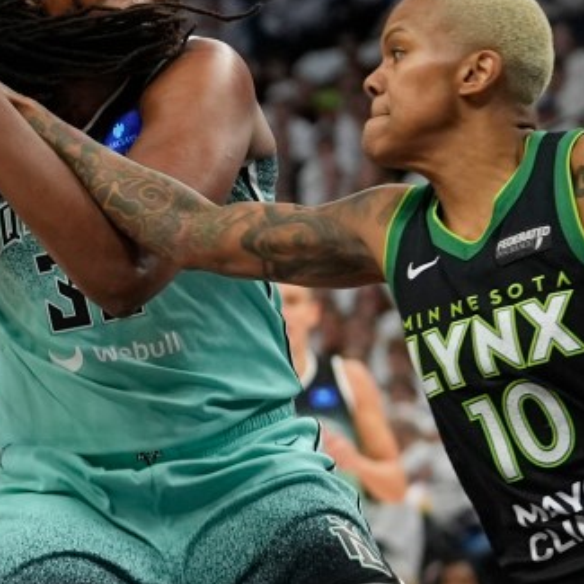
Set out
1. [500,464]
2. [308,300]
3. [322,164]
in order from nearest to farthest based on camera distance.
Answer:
[500,464], [308,300], [322,164]

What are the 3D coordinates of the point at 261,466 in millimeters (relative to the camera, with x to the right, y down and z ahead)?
(-55, 314, 3425)

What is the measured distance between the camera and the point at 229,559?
11.0 feet

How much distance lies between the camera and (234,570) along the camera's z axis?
334 centimetres

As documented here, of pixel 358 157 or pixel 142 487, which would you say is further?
pixel 358 157

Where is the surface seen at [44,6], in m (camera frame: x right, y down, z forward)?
(-0.46, -0.53, 3.54)

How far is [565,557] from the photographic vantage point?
3.20 m

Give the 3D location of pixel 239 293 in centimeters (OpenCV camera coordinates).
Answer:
(-10, 0, 358)

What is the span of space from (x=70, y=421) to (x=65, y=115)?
62cm

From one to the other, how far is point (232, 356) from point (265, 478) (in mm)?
244

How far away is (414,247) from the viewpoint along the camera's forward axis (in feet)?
10.8

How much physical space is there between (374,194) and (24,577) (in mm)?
926

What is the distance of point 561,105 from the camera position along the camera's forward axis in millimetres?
13277

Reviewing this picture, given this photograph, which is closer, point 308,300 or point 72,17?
point 72,17

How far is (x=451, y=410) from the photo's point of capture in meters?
3.24

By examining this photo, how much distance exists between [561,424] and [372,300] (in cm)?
848

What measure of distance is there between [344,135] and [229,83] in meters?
10.7

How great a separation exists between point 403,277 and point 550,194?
11.8 inches

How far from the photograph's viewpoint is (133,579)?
330 centimetres

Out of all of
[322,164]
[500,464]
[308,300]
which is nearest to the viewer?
[500,464]

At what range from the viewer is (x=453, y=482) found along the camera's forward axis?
950cm

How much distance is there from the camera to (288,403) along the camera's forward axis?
3.57 metres
